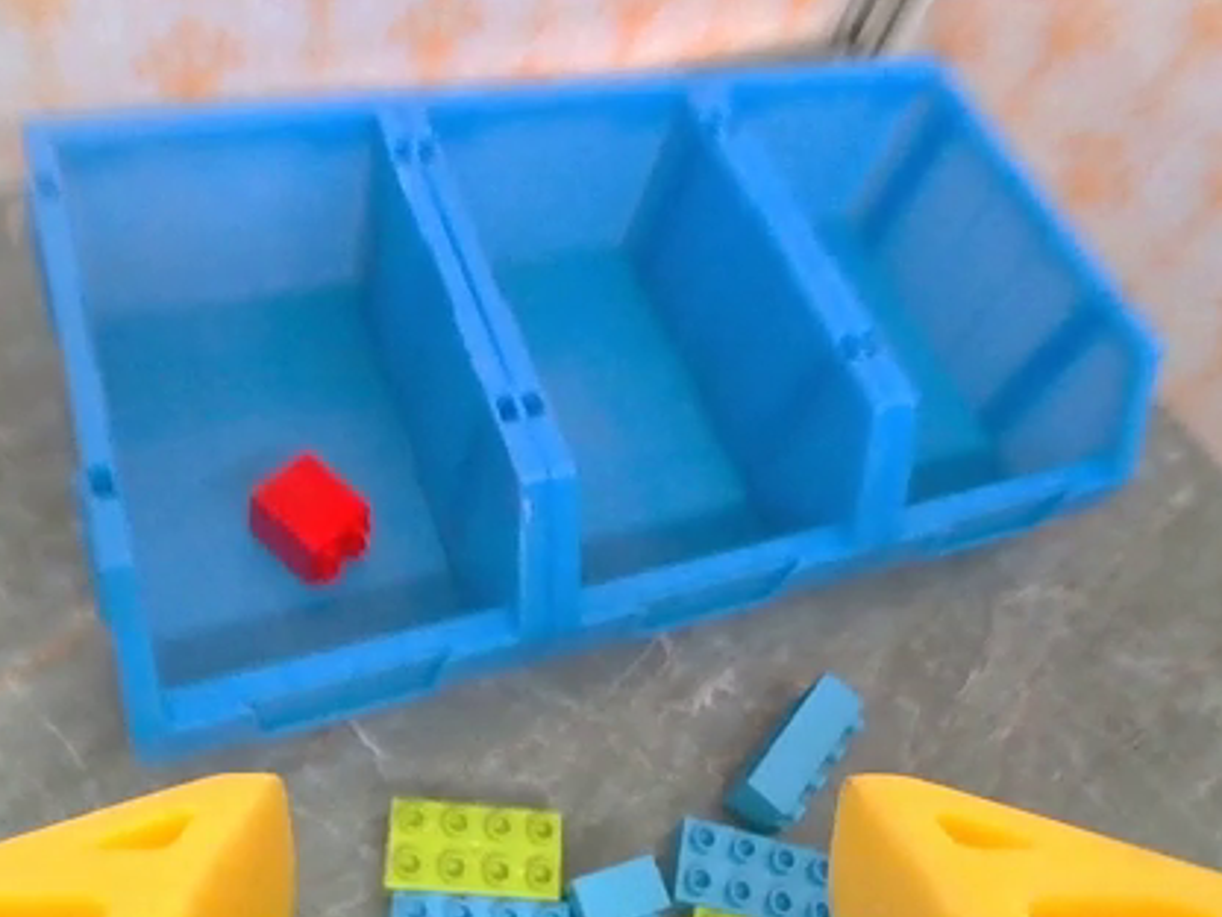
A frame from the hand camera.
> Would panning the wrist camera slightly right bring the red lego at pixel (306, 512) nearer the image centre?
No.
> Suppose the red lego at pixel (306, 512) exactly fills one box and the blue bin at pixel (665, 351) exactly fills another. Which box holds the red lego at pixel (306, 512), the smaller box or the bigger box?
The smaller box.
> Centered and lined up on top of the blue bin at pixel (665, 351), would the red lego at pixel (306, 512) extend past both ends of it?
No.
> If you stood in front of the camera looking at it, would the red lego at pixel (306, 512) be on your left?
No.
